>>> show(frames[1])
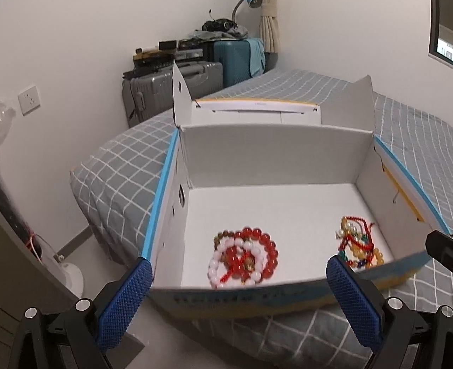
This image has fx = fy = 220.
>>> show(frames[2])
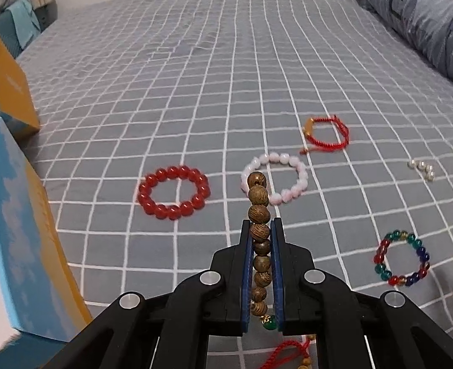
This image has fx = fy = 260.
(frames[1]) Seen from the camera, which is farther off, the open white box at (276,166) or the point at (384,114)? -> the point at (384,114)
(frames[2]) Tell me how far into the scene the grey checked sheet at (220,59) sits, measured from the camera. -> 0.505 metres
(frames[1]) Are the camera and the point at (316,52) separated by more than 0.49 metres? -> yep
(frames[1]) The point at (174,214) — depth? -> 0.261 metres
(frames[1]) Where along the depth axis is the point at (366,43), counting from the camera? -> 0.867 metres
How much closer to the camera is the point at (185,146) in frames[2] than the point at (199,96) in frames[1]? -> 0.626 metres
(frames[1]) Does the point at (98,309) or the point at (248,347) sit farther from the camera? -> the point at (248,347)
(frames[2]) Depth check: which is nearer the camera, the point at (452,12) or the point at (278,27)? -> the point at (452,12)
